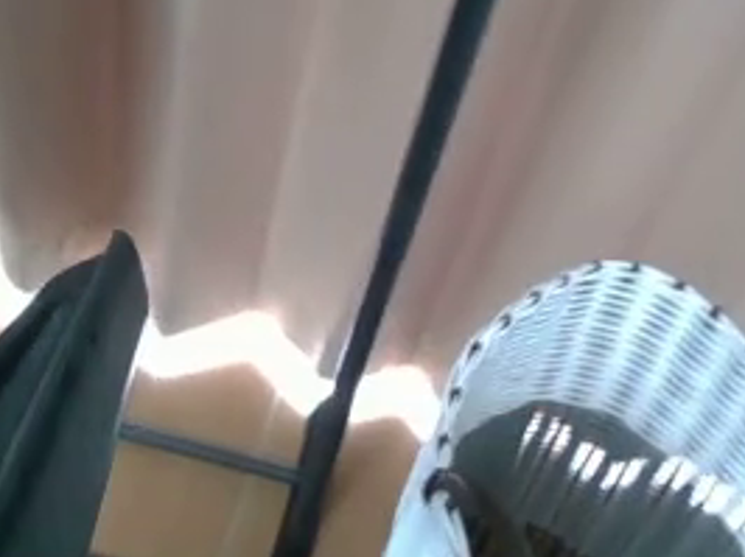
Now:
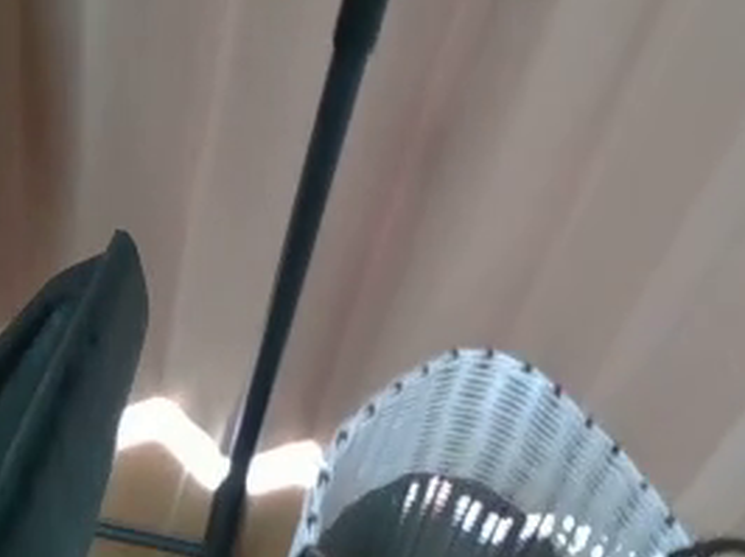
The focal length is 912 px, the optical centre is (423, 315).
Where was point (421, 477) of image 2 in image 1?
[546, 405]
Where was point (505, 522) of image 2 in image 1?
[638, 461]
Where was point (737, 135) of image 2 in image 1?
out of view
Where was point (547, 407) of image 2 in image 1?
[700, 330]
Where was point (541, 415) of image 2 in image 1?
[693, 340]
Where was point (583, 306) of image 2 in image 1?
[730, 226]
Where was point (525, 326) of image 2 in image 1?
[660, 247]
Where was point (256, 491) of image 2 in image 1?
[354, 417]
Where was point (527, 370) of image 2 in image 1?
[679, 287]
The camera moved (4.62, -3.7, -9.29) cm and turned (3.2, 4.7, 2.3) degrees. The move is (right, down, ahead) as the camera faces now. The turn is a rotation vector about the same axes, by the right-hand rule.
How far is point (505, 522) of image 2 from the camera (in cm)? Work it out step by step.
Match in image 1: (638, 461)
Lens distortion: small
Corrected for the turn = (638, 461) rotated by (-3.2, -4.7, -2.3) degrees = (569, 504)
Shift in x = 569 − 505 = 64 px
Pixels from centre = 569 − 423 = 146 px
Depth = (focal length × move right − pixels from centre × move ahead) ÷ shift = (912 × 4.62 − 146 × (-9.29)) ÷ 64 = (4213.44 − (-1356.34)) ÷ 64 = 5569.78 ÷ 64 = 87.0 cm
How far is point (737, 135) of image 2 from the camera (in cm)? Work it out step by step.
Match in image 1: out of view, so can't triangulate
Depth ≈ 84.9 cm
